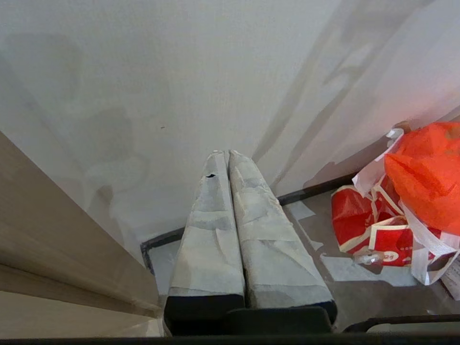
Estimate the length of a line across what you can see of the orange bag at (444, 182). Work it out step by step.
True size ~ 18.4 cm
Edge pixels: (444, 122), (444, 230)
Size in the image = 230 - 122 = 108 px
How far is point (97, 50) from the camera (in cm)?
24.3
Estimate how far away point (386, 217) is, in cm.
56.8
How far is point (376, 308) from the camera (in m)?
0.663
